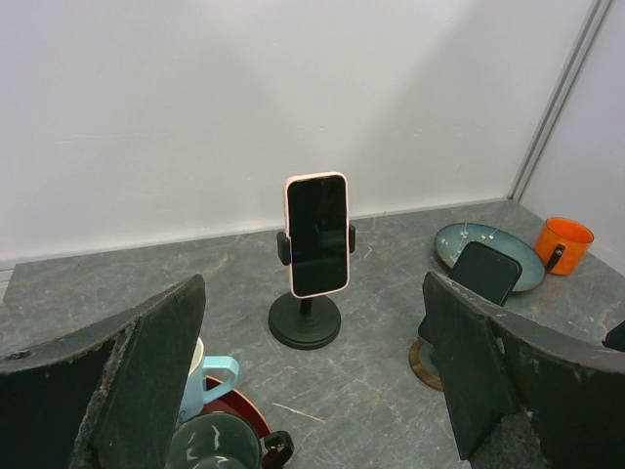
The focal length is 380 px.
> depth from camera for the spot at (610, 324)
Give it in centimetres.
65.4
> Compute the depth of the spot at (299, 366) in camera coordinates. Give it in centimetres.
52.8
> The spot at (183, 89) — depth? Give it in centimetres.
61.2
